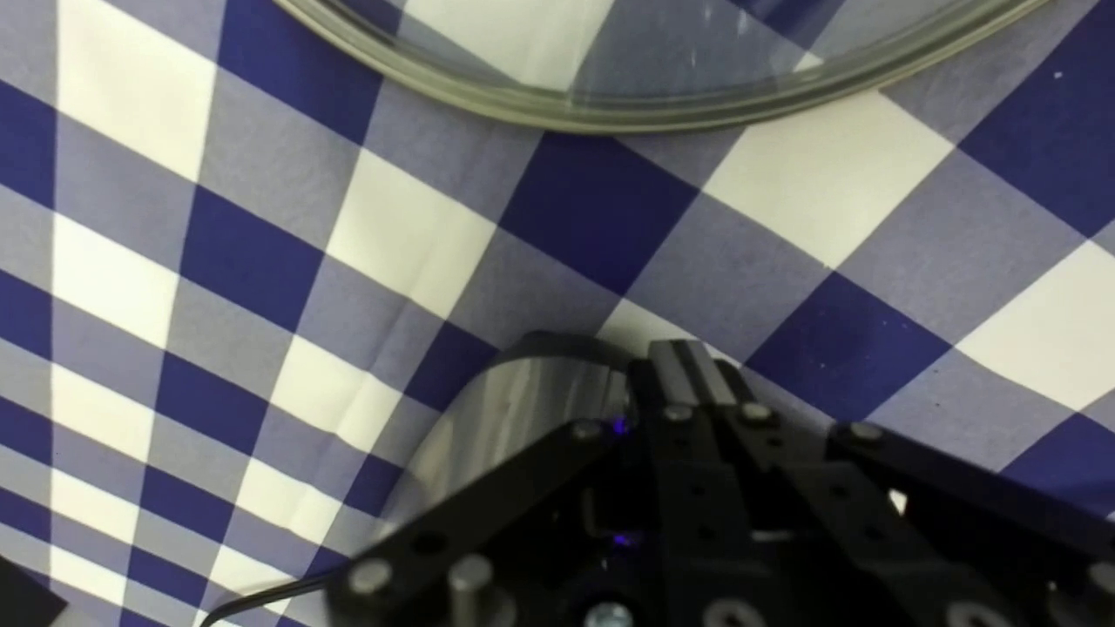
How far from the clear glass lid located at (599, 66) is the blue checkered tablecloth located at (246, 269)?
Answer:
0.136 metres
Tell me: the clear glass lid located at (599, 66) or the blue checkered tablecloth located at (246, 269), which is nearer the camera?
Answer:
The clear glass lid
